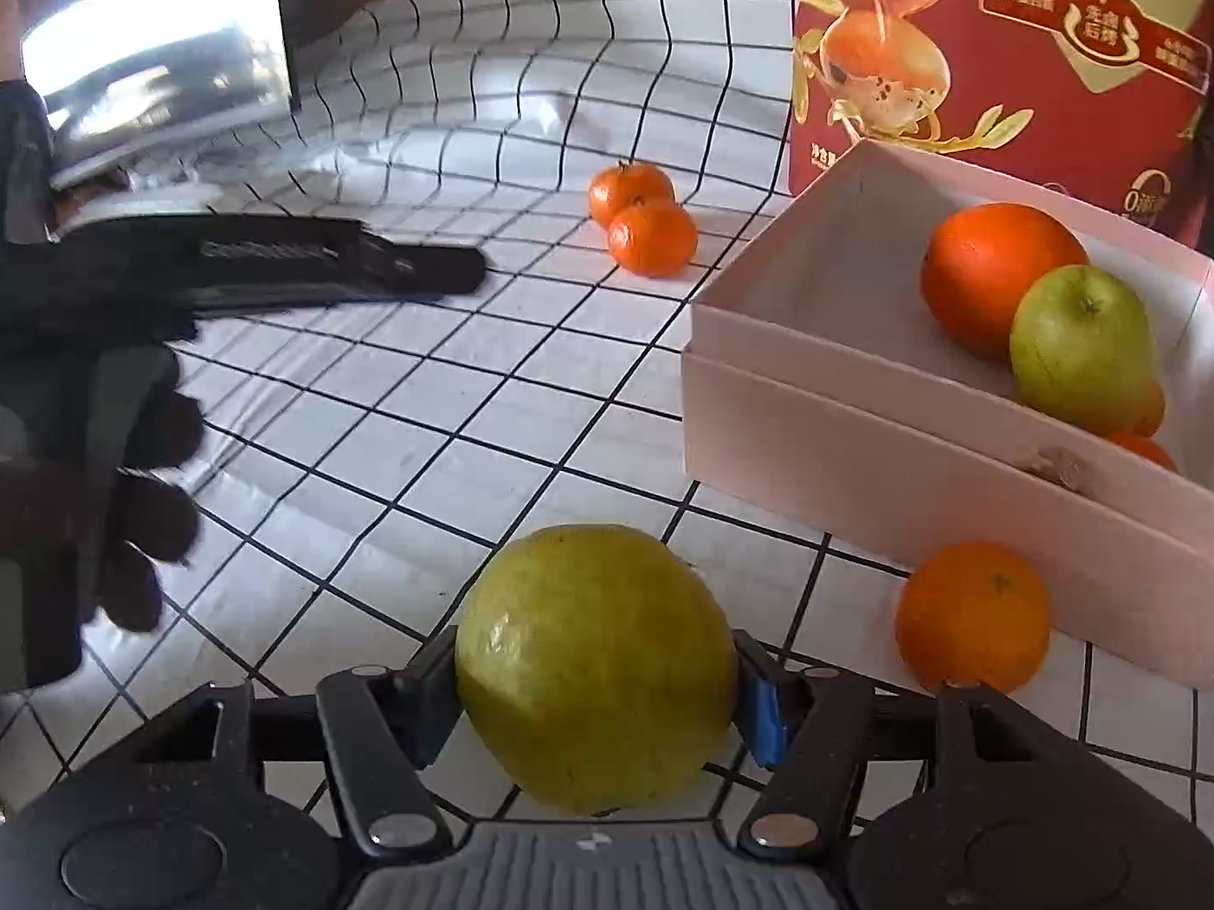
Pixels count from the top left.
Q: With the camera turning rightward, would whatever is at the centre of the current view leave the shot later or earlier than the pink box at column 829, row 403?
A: Earlier.
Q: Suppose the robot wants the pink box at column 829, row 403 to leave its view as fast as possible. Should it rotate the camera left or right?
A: Left.
